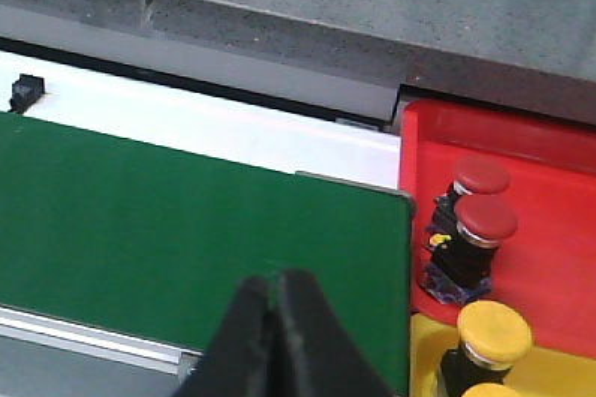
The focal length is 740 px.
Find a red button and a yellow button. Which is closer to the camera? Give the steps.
Red button: pixel (487, 216), depth ≈ 44.6 cm
Yellow button: pixel (493, 328), depth ≈ 37.6 cm
Compare the depths: 37.6 < 44.6
Answer: yellow button
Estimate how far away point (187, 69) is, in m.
0.66
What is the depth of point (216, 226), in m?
0.42
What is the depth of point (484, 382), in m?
0.35
